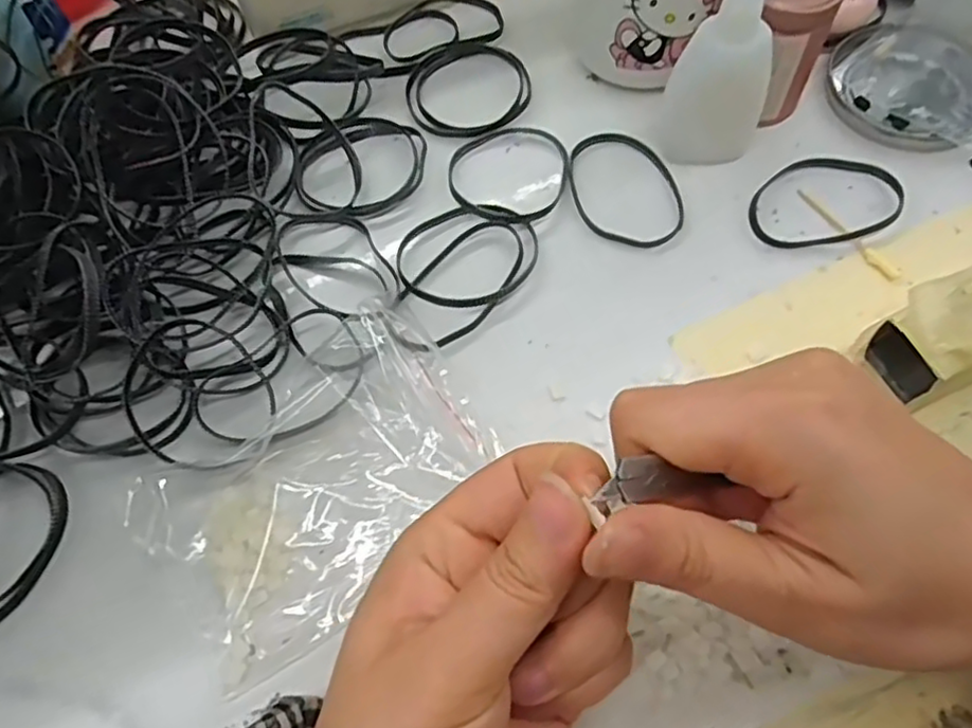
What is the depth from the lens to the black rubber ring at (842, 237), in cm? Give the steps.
Edge pixels: (747, 212), (904, 191)
True size parallel to the image plane ~ 7.2 cm
Apparent size = sqrt((904 - 747)**2 + (212 - 191)**2) = 158 px
Focal length ~ 700 px
Distance = focal length * true size / apparent size = 700 * 7.2 / 158 = 31.9 cm
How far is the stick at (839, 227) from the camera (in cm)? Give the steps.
Edge pixels: (798, 194), (899, 280)
True size parallel to the image plane ~ 5.9 cm
Apparent size = sqrt((899 - 798)**2 + (280 - 194)**2) = 133 px
Distance = focal length * true size / apparent size = 700 * 5.9 / 133 = 31.1 cm
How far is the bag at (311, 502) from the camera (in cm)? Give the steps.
Edge pixels: (151, 555), (434, 344)
True size parallel to the image plane ~ 13.4 cm
Apparent size = sqrt((434 - 151)**2 + (555 - 344)**2) = 353 px
Distance = focal length * true size / apparent size = 700 * 13.4 / 353 = 26.6 cm
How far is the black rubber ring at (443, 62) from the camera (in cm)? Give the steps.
Edge pixels: (404, 91), (532, 91)
True size parallel to the image plane ~ 6.6 cm
Apparent size = 532 - 404 = 128 px
Distance = focal length * true size / apparent size = 700 * 6.6 / 128 = 36.1 cm
